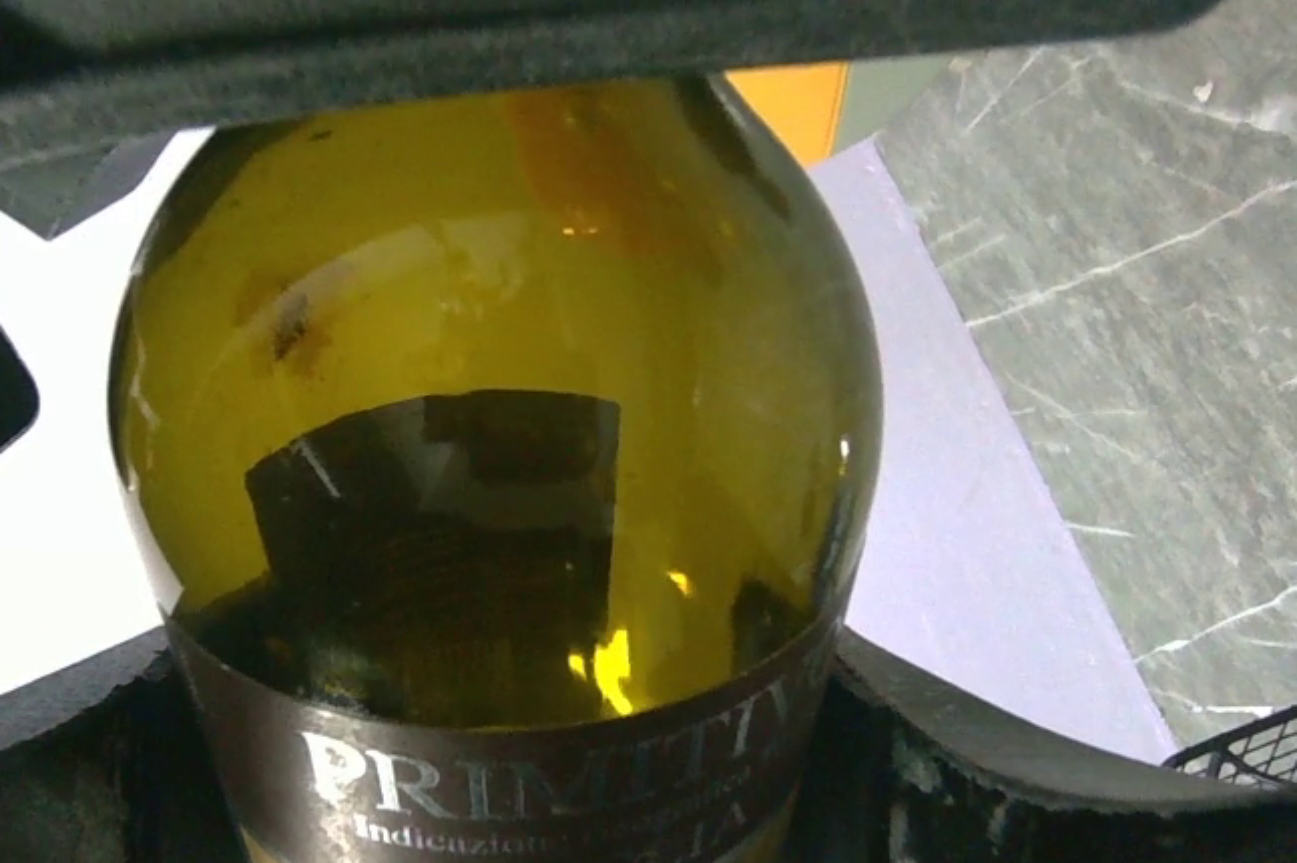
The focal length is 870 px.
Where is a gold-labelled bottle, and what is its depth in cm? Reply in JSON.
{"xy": [498, 370], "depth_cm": 6.3}
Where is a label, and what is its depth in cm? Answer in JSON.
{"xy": [462, 829], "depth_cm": 7.2}
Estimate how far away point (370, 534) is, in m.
0.065
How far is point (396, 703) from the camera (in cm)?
6.7
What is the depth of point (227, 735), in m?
0.079
